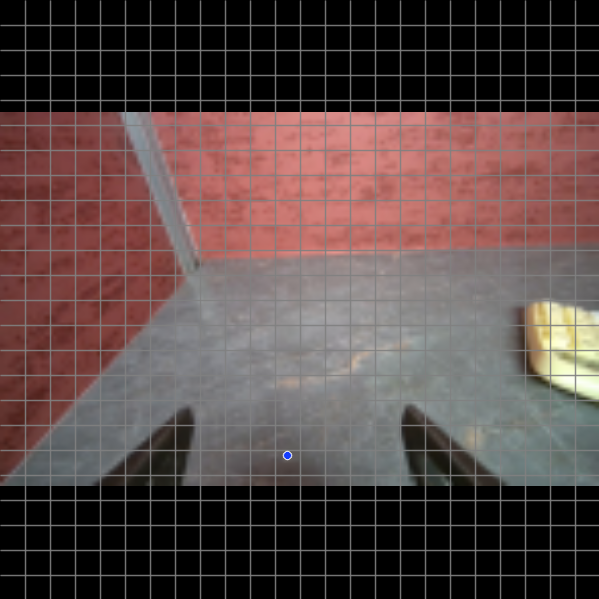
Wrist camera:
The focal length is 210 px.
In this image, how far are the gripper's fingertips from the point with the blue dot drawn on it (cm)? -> 10.9
